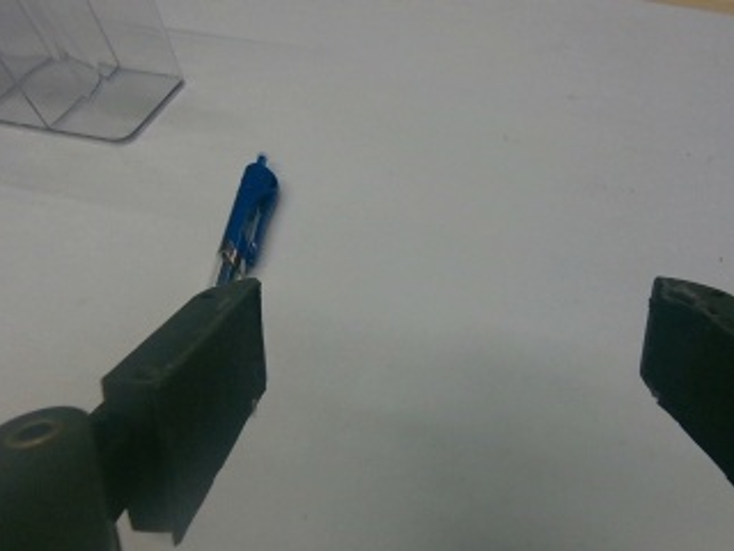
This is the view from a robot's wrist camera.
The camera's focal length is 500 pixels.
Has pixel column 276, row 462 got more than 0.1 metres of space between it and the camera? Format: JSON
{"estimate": true}
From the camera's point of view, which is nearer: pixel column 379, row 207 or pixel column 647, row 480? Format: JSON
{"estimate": "pixel column 647, row 480"}
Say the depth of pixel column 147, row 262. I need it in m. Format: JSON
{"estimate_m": 0.202}
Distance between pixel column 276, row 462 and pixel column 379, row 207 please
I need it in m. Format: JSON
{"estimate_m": 0.109}
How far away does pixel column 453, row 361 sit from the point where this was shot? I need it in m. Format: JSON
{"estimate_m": 0.167}
